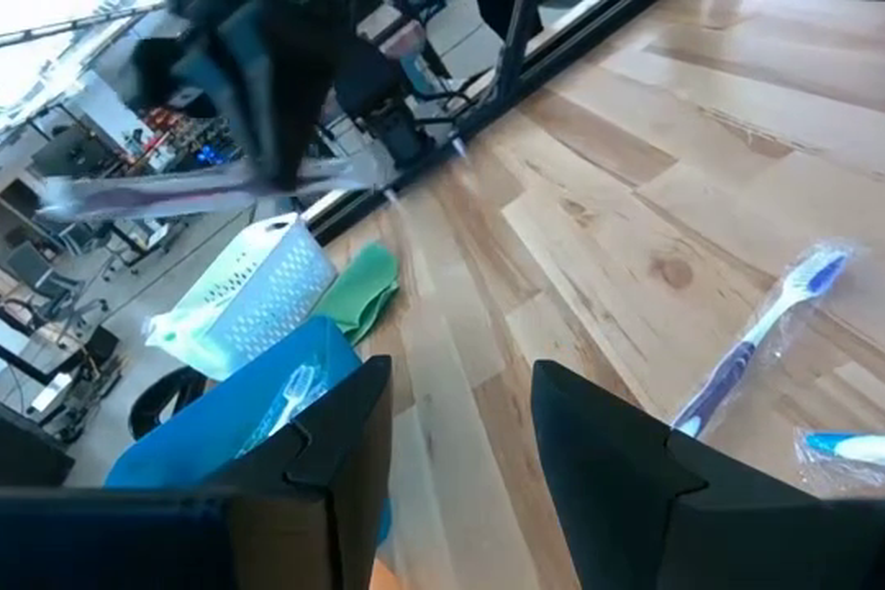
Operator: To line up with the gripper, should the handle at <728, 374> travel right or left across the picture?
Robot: left
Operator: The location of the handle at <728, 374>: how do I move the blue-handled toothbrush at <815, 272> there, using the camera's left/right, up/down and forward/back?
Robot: left 4.9 centimetres, down 5.1 centimetres, back 0.7 centimetres
